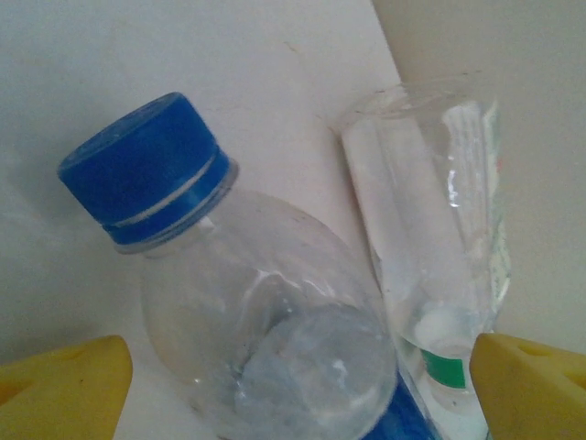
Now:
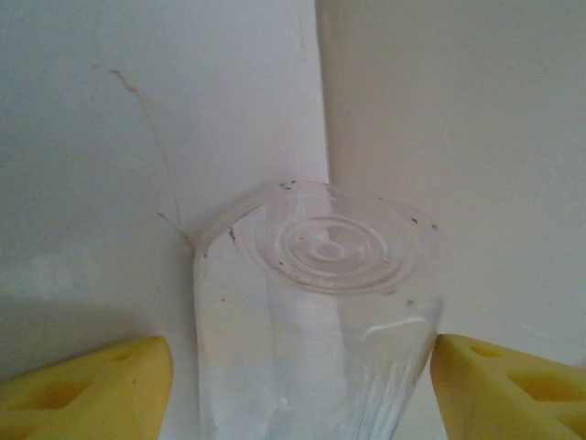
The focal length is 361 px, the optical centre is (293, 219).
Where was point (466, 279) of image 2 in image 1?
[542, 143]
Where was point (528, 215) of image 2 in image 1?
[565, 65]
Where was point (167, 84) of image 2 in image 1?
[306, 50]
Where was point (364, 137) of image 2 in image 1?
[420, 64]
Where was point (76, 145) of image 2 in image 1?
[281, 84]
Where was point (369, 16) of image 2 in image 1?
out of view
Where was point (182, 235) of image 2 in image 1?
[329, 131]
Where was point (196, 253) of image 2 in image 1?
[339, 141]
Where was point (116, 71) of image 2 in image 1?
[287, 48]
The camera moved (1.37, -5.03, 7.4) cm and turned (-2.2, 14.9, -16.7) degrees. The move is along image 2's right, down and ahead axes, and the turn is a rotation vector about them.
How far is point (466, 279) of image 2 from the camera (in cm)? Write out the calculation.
Same point in image 1: (542, 143)
Lens distortion: small
With the camera's turn undone = (542, 143) rotated by (2.2, -14.9, 16.7) degrees = (435, 193)
Shift in y = 193 - 279 = -86 px
Pixels from centre = 193 - 219 = -26 px
Depth = (focal length * move down - pixels from centre * move ahead) / shift = (361 * (-5.03) - (-26) * 7.4) / (-86) = (-1815.83 - (-192.4)) / (-86) = -1623.43 / (-86) = 18.9 cm
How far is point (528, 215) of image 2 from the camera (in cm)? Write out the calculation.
Same point in image 1: (565, 65)
Lens distortion: small
With the camera's turn undone = (565, 65) rotated by (2.2, -14.9, 16.7) degrees = (471, 134)
Shift in y = 134 - 215 = -81 px
Pixels from centre = 134 - 219 = -85 px
Depth = (focal length * move down - pixels from centre * move ahead) / shift = (361 * (-5.03) - (-85) * 7.4) / (-81) = (-1815.83 - (-629)) / (-81) = -1186.83 / (-81) = 14.7 cm
